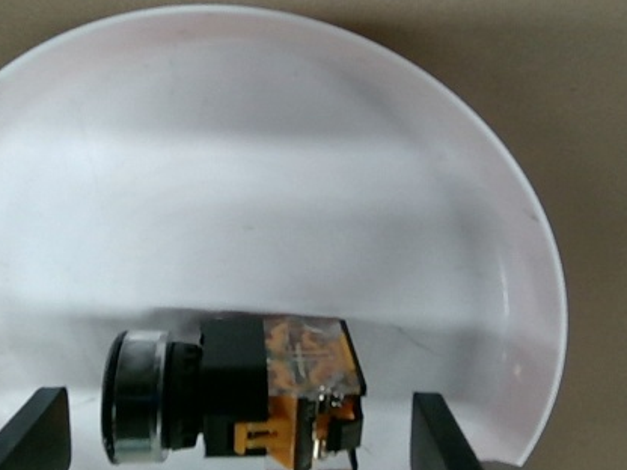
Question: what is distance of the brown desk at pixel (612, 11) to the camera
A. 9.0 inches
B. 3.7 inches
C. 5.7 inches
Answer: C

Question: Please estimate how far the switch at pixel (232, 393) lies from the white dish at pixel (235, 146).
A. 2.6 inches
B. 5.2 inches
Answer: A

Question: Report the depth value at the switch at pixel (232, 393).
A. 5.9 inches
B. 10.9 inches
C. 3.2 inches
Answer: A

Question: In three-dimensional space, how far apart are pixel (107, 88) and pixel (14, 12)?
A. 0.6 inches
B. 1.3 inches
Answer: B

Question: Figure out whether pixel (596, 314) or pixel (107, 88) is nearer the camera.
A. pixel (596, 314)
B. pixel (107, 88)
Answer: B

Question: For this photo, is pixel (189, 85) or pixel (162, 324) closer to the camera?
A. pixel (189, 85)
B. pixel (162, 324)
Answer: A

